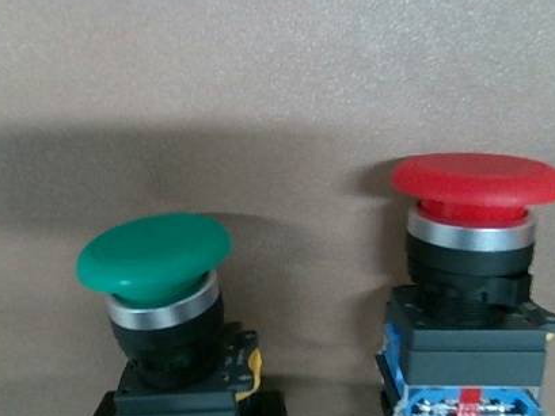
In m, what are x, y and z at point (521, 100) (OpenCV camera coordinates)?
(0.060, -0.027, 0.137)

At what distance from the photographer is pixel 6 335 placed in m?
0.151

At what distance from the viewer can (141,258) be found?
11.6 cm

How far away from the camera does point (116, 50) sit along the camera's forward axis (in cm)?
13.4

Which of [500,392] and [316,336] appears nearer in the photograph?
[500,392]

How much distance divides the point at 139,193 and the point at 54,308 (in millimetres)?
44

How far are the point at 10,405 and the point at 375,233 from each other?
4.90 inches

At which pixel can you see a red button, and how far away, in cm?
[479,178], 11.5 cm

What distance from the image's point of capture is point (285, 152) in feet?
0.458

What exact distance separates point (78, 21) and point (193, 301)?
0.255ft

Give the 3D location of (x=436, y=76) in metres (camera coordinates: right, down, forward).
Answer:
(0.039, -0.033, 0.136)

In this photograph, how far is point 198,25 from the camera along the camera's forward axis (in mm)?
133

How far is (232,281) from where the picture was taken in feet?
0.485

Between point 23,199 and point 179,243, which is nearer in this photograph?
point 179,243

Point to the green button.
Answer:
[154,256]

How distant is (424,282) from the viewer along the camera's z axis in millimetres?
125

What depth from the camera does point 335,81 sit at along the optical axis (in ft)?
0.446

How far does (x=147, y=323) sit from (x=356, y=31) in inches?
3.41
